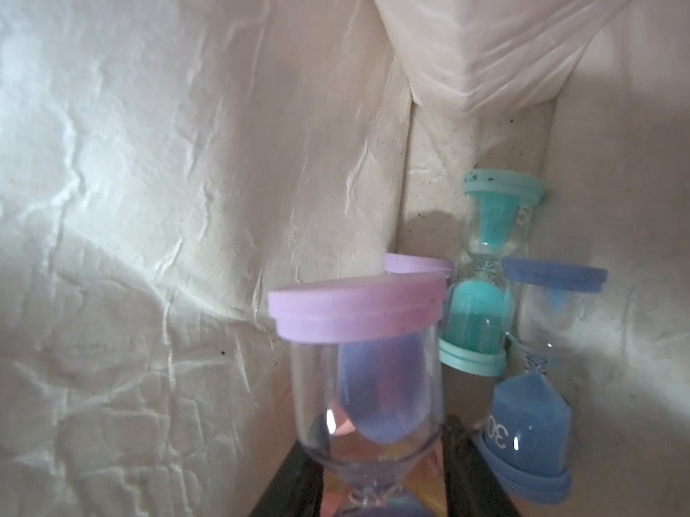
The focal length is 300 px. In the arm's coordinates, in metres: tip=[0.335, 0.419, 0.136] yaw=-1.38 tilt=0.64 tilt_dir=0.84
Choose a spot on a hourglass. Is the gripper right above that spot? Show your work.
Hourglass: pixel (358, 326)
Going straight down, the gripper lands at: (380, 440)
Gap right in the picture ~ 0.009 m, after correcting for the viewing angle (in raw pixels, the point is left of the landing spot)
Gap up in the picture ~ 0.038 m
Picture right, in the arm's axes = (cos(yaw), sin(yaw)) = (cos(-1.38), sin(-1.38)) = (0.190, -0.982)
Picture up, in the arm's axes = (-sin(yaw), cos(yaw)) = (0.982, 0.190)
Move = gap right * picture right + gap up * picture up = 0.009 * (0.190, -0.982) + 0.038 * (0.982, 0.190) = (0.039, -0.002) m
Goal = tip + move = (0.335, 0.419) + (0.039, -0.002) = (0.374, 0.417) m
Distance to move = sqrt(0.039**2 + (-0.002)**2) = 0.039 m
Lined up (within 0.02 m)? 0.039 >= 0.02, so no
